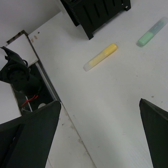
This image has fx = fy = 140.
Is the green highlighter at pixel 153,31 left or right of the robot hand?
Right, as far as I can tell.

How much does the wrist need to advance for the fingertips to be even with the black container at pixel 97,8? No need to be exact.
Approximately 36 cm.

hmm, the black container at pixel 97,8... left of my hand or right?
Should be left.

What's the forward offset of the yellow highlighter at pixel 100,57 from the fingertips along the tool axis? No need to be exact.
25 cm in the pointing direction.

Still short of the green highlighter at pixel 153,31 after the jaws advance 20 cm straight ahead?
yes

